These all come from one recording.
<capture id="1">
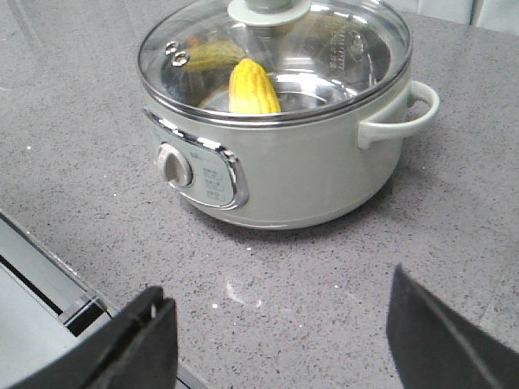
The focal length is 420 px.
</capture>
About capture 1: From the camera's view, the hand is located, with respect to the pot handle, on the left.
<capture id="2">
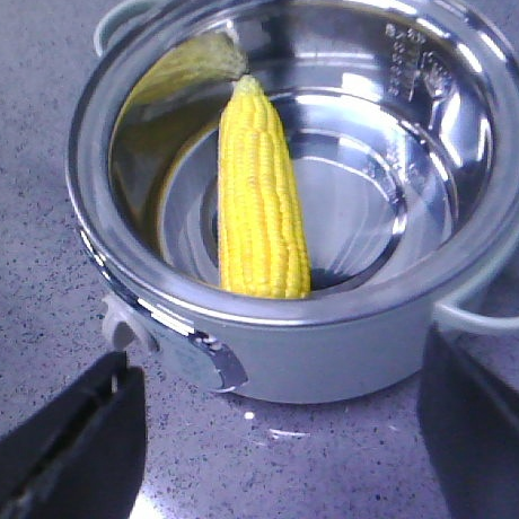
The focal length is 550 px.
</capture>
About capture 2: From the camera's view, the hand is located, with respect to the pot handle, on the left.
